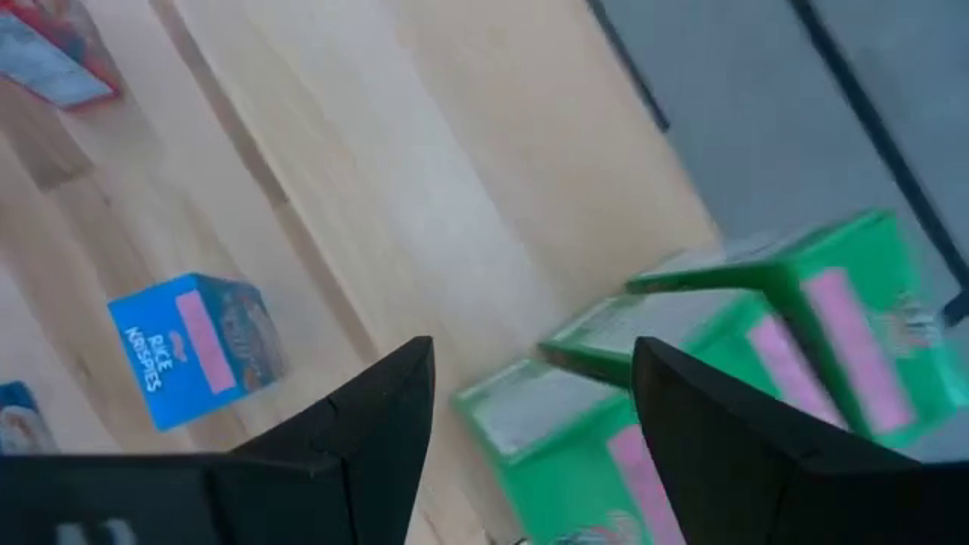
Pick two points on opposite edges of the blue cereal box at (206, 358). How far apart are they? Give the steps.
Real size: about 7.0 cm
Edge pixels: (176, 278), (224, 404)
Apparent size = sqrt((224 - 176)^2 + (404 - 278)^2) = 135 px
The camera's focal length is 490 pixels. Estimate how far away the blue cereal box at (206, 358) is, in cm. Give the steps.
Distance from the camera = focal length * real size / apparent size = 490 * 7.0 / 135 = 25.4 cm
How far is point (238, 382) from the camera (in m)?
0.256
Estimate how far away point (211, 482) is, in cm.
3.5
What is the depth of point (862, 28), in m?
1.523
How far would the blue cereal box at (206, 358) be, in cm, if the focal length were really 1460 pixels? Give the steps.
Distance from the camera = focal length * real size / apparent size = 1460 * 7.0 / 135 = 75.7 cm
